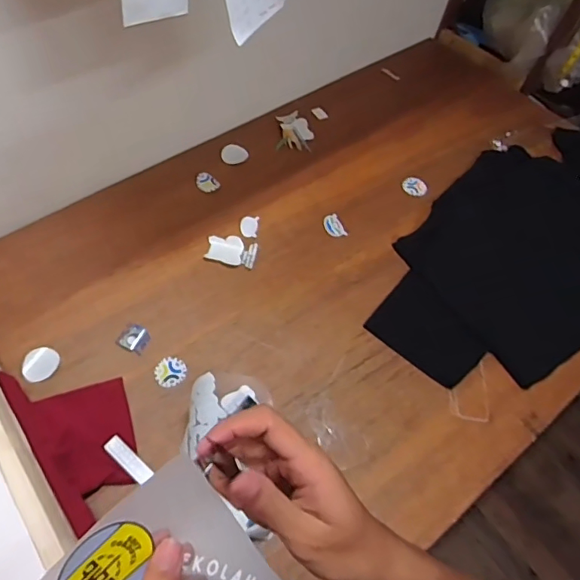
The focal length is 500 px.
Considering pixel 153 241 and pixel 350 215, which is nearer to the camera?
pixel 153 241

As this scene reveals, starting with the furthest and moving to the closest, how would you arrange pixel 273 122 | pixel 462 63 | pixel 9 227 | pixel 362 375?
pixel 462 63 > pixel 273 122 > pixel 9 227 > pixel 362 375

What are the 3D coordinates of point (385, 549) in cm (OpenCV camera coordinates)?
(5.5, 15.6, 32.8)

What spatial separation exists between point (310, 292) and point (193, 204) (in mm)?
327

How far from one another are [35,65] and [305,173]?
0.61 metres

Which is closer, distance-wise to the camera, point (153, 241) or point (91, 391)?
point (91, 391)

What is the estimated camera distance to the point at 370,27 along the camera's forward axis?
5.291ft

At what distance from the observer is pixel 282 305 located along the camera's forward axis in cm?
97.4

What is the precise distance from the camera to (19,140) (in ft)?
3.07

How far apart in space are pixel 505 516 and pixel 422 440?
95.5cm

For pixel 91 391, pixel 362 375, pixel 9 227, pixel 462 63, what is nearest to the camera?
pixel 91 391

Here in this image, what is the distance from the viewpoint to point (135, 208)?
103.1 cm

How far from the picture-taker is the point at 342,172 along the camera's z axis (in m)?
1.17

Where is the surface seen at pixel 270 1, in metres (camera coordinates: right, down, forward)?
(-0.027, -0.369, 0.603)

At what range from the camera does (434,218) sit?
1.56 metres

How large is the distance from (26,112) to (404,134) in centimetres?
88.5

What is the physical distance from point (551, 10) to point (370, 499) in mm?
1219

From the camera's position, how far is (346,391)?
0.90 metres

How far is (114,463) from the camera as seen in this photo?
77.5 cm

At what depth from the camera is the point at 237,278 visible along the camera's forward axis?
98.6cm

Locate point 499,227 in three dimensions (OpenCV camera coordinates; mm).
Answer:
(568, -181, 1454)

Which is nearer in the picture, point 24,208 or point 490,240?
point 24,208

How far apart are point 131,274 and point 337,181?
1.697 ft
